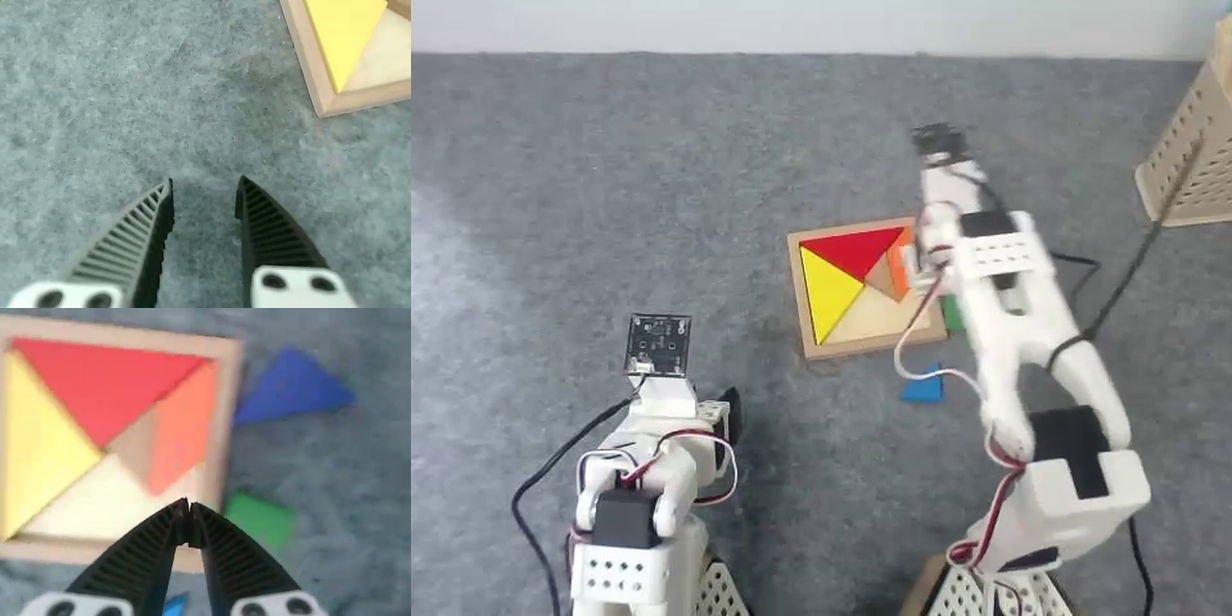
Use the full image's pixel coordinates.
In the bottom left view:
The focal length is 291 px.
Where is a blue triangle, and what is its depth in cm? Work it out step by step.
Position in the image: (288, 387)
Opposite edges: (284, 349), (295, 413)
Apparent span = √((295 - 284)² + (413 - 349)²) = 65 px
Physical span ≈ 3.3 cm
Depth = focal length · physical span / apparent span = 291 · 3.3 / 65 = 14.8 cm
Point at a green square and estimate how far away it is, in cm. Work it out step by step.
Position in the image: (260, 520)
Opposite edges: (226, 504), (289, 535)
Apparent span = √((289 - 226)² + (535 - 504)²) = 70 px
Physical span ≈ 4.1 cm
Depth = focal length · physical span / apparent span = 291 · 4.1 / 70 = 17.0 cm
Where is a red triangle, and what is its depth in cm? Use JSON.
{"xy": [106, 387], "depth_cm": 15.4}
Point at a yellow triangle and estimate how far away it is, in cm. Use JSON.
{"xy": [41, 436], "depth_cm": 15.7}
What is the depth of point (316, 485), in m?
0.16
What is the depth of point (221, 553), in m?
0.10
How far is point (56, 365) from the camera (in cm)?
15.3
